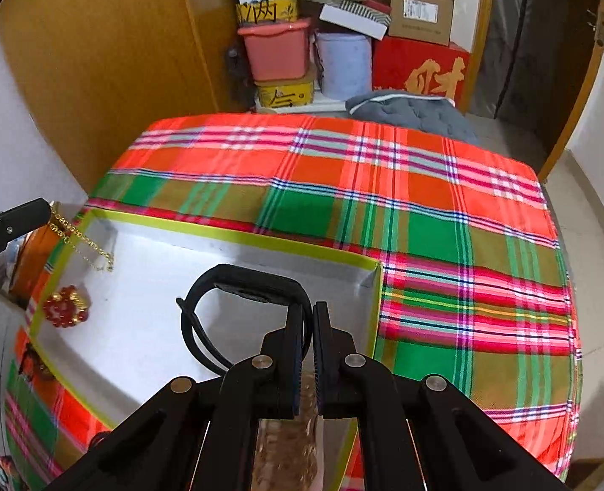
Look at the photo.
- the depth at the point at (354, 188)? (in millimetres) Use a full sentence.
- The depth of the point at (354, 188) is 222 mm.
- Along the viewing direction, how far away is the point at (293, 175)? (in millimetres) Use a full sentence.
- Looking through the camera, the point at (293, 175) is about 236 mm away.
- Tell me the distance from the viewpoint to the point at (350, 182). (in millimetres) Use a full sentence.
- From where the picture was taken, the point at (350, 182) is about 227 mm away.
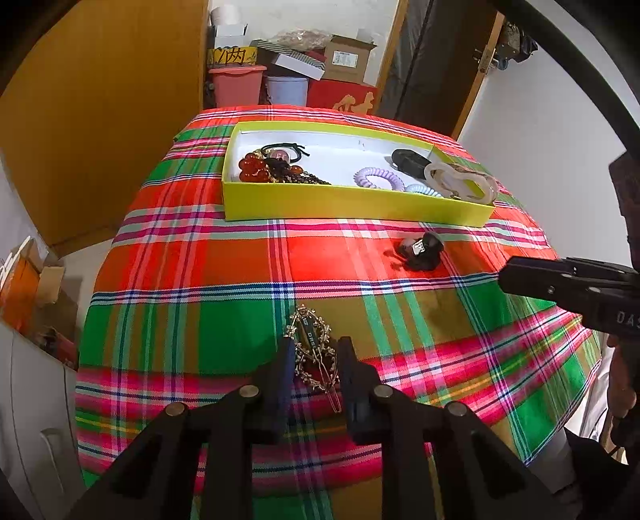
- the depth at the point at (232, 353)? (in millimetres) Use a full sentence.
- The depth of the point at (232, 353) is 122 mm.
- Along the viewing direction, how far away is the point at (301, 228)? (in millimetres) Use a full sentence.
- Looking through the camera, the point at (301, 228) is about 185 mm away.
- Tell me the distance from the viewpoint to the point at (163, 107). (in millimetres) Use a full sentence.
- From where the picture was taken, the point at (163, 107) is about 470 mm away.
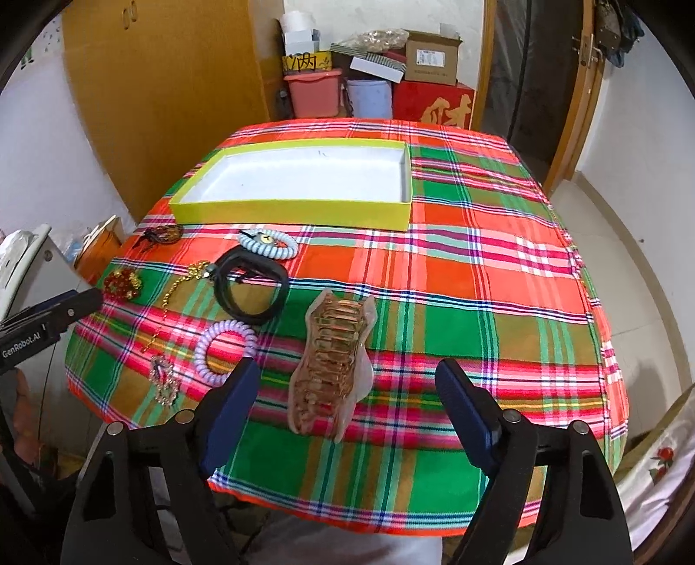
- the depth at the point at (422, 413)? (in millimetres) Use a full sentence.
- The depth of the point at (422, 413) is 152 mm.
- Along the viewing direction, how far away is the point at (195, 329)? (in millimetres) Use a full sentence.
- Looking through the camera, the point at (195, 329) is about 198 mm away.
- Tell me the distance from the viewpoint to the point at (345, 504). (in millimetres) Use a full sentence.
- From where the picture was taken, the point at (345, 504) is about 119 mm away.
